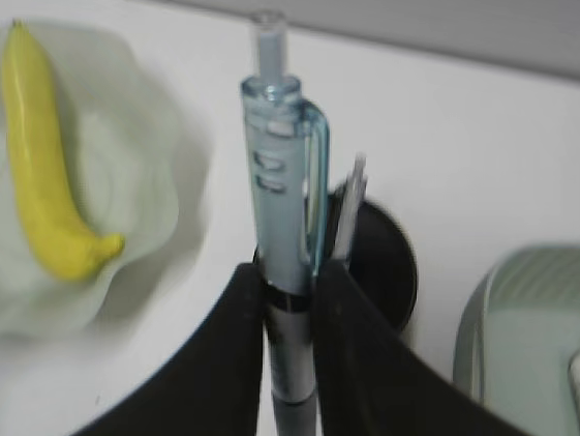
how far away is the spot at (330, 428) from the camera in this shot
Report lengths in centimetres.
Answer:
9.6 cm.
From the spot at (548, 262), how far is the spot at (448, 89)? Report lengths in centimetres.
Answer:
16.9 cm.
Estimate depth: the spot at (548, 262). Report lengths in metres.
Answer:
0.282 m.
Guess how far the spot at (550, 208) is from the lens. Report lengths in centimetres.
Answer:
36.1 cm.
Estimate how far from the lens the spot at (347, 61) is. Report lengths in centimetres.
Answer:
40.3 cm.
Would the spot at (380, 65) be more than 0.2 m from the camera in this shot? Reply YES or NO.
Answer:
YES.
